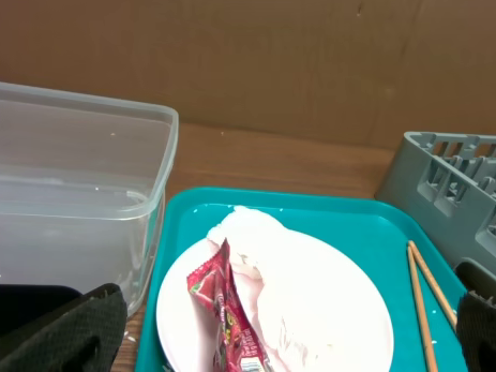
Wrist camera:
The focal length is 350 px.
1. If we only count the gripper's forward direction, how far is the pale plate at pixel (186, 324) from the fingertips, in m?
0.114 m.
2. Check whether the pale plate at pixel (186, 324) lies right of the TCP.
No.
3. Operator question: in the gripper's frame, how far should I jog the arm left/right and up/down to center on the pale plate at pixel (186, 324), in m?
0.079 m left and 0.139 m down.
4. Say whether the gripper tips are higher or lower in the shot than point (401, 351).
Higher.
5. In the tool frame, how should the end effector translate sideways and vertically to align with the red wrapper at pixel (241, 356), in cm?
3.3 cm left and 13.0 cm down.
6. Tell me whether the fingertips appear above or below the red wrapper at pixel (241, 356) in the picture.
Above.
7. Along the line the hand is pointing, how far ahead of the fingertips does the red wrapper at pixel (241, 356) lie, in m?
0.081 m.
